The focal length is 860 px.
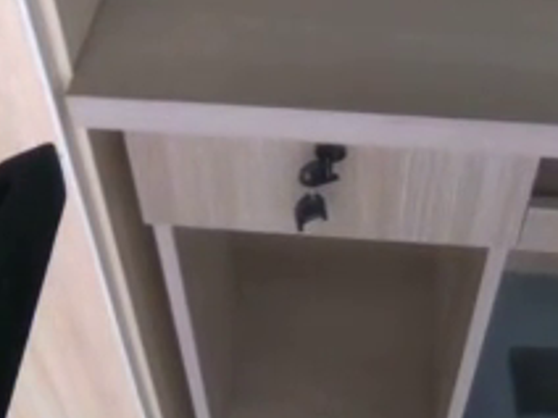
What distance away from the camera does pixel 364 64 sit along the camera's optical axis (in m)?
0.551

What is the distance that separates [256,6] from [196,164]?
0.382 ft

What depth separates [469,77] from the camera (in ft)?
1.776

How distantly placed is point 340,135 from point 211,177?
0.104 m

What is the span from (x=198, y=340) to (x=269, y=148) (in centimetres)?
28.3

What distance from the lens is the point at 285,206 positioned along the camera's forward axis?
23.58 inches

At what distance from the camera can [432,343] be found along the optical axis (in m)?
0.984

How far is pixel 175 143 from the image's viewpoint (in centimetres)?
56.6

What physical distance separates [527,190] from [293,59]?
0.181m

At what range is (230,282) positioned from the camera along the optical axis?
0.948m

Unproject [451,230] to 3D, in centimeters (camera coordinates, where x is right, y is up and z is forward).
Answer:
(12.2, -1.6, 61.2)

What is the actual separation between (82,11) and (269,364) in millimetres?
544

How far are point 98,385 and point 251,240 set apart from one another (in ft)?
1.151

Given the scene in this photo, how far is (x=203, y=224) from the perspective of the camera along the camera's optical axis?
62.6cm

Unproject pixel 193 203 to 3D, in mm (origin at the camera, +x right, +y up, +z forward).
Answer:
(-61, 3, 609)

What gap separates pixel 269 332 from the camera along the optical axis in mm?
1013

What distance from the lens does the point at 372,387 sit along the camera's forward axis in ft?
3.183

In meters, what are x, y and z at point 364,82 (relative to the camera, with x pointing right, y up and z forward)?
(0.053, 0.079, 0.539)
